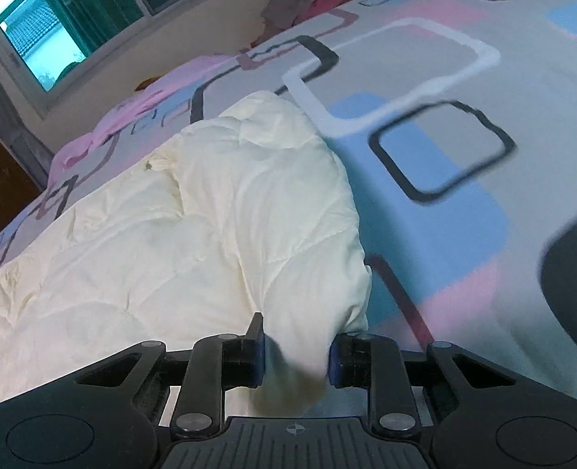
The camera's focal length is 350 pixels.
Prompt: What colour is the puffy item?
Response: The puffy item is cream.

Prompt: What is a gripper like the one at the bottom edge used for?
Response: Grasping and holding objects

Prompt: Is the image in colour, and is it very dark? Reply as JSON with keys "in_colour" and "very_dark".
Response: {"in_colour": true, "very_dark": false}

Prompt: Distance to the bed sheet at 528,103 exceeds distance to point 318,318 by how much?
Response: Approximately 131 mm

